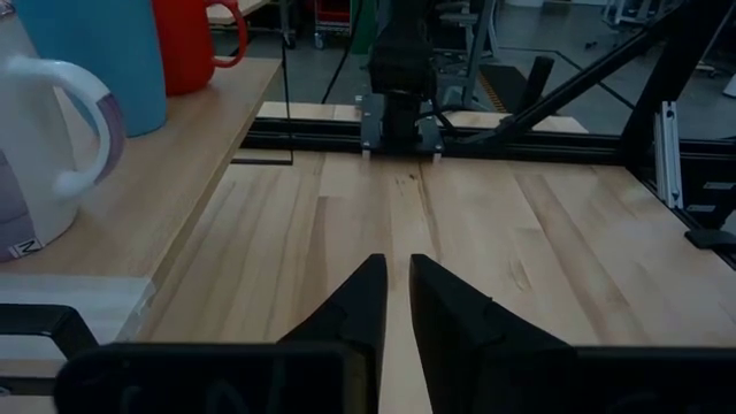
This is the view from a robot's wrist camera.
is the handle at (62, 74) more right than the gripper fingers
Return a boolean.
false
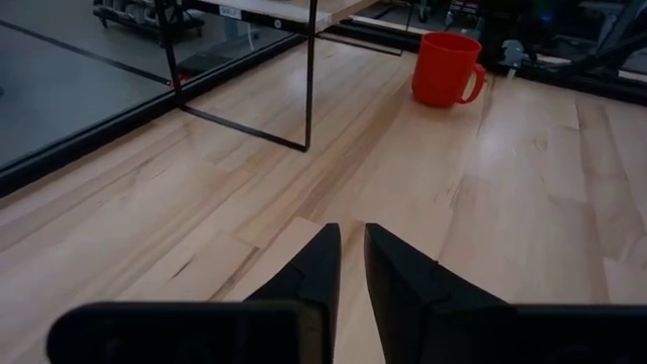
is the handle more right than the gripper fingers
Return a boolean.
true
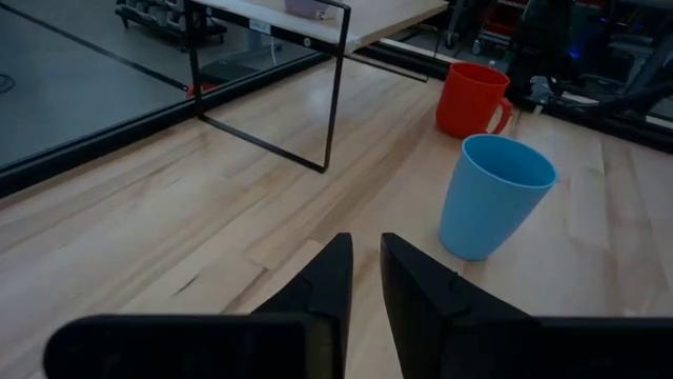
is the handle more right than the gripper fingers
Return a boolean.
true
